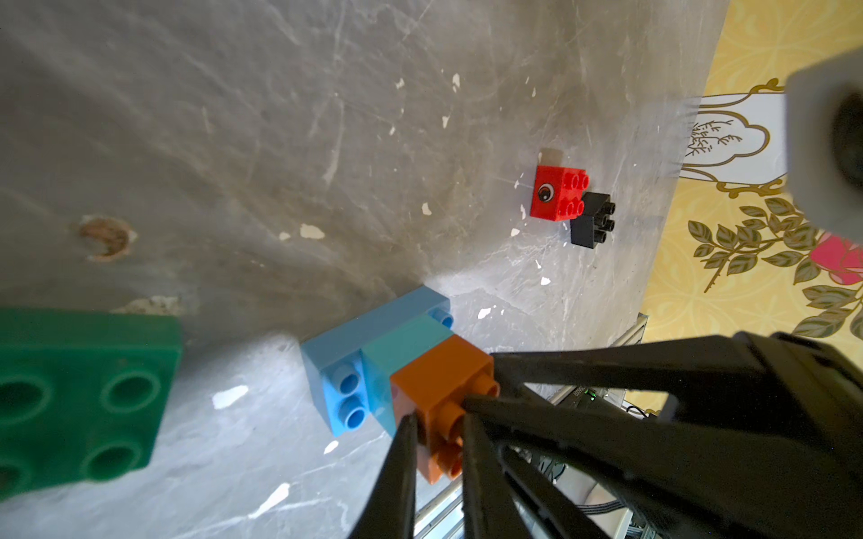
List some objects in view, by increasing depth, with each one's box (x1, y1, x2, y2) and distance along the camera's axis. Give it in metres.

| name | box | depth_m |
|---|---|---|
| light blue toy brick | [301, 286, 453, 436] | 0.110 |
| light blue toy brick | [360, 315, 454, 436] | 0.112 |
| red toy brick | [530, 165, 589, 221] | 0.189 |
| black toy brick | [570, 192, 616, 248] | 0.240 |

